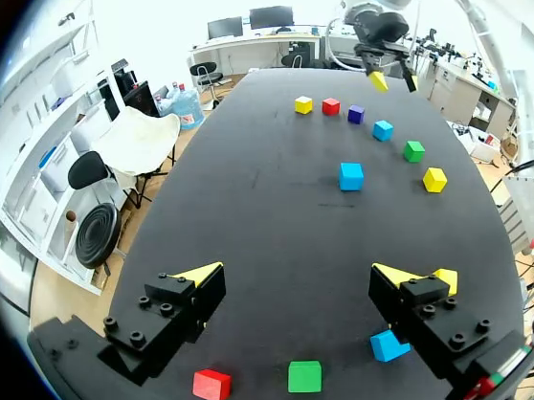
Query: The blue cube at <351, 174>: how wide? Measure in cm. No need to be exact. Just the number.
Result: 4
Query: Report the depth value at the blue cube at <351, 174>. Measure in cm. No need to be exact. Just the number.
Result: 28
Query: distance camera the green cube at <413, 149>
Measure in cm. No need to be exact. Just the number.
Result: 32
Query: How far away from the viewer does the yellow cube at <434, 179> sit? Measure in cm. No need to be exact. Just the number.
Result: 27
